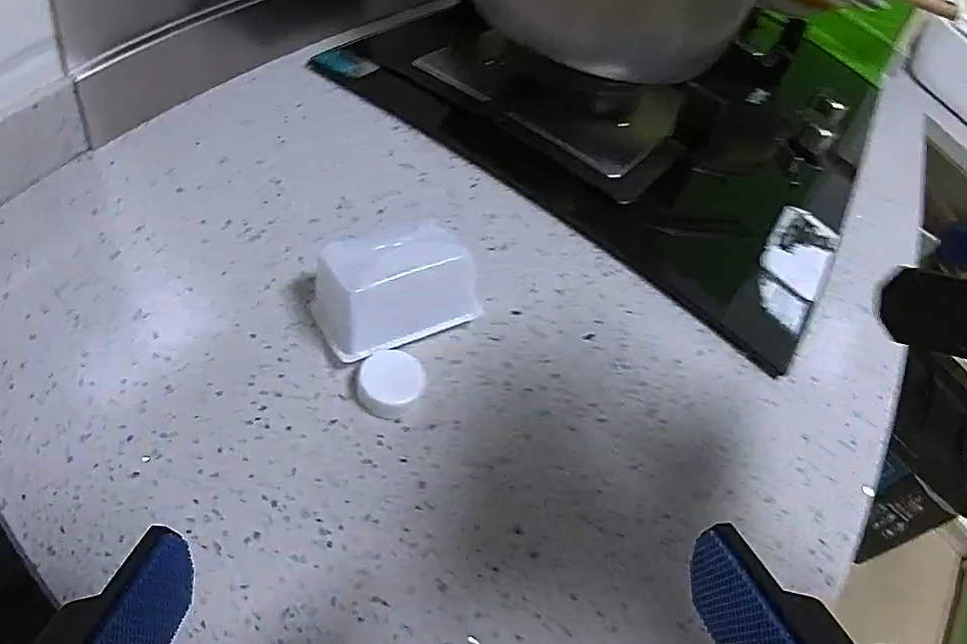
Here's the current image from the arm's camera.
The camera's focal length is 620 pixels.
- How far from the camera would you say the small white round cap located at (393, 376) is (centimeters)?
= 29.1
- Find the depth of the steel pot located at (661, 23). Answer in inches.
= 12.5
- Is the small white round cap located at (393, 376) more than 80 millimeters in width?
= No.
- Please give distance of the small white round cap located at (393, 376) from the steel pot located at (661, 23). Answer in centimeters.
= 26.7
